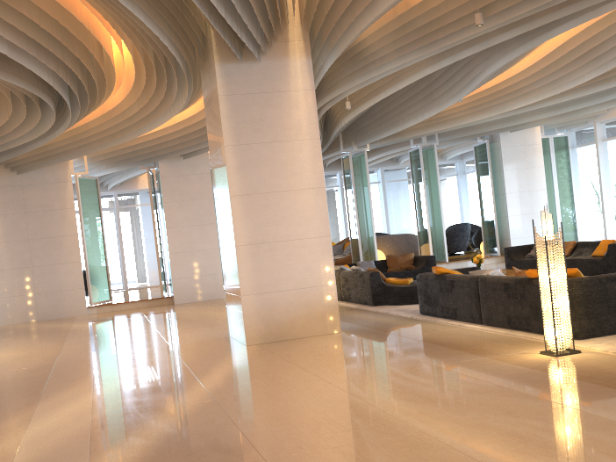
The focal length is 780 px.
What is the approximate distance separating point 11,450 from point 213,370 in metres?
2.86

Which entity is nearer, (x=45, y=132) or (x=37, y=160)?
(x=45, y=132)

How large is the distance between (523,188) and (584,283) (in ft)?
47.8

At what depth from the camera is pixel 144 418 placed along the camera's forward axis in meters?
5.95

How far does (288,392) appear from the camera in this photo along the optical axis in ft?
21.0

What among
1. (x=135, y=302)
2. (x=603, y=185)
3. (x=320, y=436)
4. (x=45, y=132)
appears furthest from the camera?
(x=603, y=185)

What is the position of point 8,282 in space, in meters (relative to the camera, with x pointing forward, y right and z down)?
(18.19, -7.09, 1.21)

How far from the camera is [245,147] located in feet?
32.0

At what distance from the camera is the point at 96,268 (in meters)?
19.2

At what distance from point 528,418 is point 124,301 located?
1545 cm

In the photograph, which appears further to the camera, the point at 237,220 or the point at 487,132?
the point at 487,132

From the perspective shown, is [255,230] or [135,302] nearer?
[255,230]

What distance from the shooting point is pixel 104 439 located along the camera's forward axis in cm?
538

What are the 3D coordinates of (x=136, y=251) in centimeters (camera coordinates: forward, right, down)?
(2623, -582, 70)

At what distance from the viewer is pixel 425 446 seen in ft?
14.4

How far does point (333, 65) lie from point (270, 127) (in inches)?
115

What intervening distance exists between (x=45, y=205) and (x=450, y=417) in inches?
606

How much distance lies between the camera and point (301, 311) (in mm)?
9853

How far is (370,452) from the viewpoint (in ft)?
14.4

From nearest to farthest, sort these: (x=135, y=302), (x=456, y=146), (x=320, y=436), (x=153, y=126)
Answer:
(x=320, y=436), (x=153, y=126), (x=135, y=302), (x=456, y=146)

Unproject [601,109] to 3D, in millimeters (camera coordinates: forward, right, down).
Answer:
(18770, 6948, -2869)

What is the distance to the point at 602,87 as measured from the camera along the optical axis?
15542 mm

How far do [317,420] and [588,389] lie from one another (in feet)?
6.18
